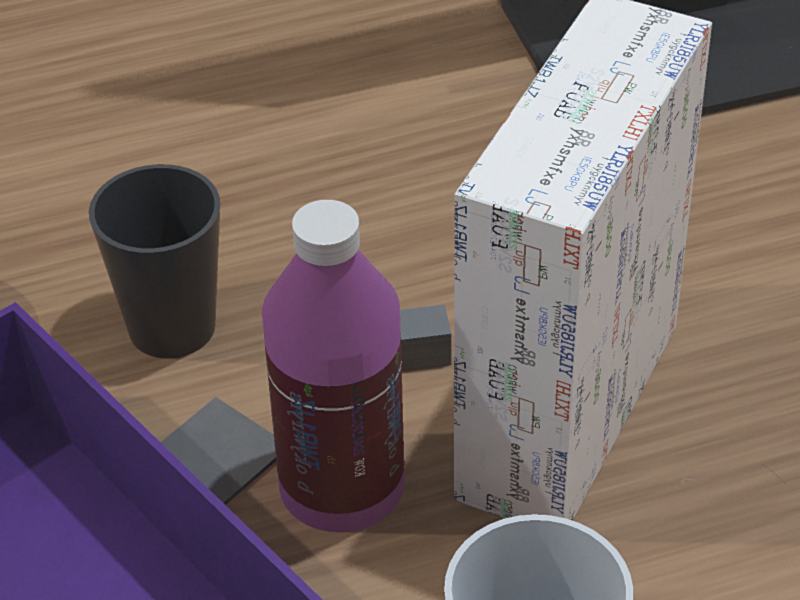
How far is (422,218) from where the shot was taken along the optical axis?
1.139 m

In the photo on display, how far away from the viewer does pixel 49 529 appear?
0.974 metres

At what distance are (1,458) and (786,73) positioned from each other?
546 millimetres

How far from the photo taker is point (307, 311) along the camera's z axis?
879 millimetres

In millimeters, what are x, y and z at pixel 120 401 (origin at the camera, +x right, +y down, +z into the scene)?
(-151, 55, 1040)

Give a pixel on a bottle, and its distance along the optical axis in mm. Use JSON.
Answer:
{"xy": [335, 376], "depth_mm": 892}

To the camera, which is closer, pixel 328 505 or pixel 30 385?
pixel 328 505

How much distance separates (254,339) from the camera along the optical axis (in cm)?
107.1

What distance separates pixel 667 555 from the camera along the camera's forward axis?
0.959 m

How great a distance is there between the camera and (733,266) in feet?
3.625

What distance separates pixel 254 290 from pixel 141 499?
173mm

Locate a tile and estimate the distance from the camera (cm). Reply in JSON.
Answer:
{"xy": [222, 448], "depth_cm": 101.0}

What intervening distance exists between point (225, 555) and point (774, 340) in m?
0.341

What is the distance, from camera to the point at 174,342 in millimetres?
1051

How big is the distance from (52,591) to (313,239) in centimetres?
23.3

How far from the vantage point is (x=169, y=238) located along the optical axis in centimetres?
106.6

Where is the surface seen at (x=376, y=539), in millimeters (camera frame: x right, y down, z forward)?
(-12, 121, 970)

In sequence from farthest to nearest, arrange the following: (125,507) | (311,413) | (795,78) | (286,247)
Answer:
(795,78) > (286,247) > (125,507) > (311,413)

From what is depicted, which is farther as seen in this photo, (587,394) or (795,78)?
(795,78)
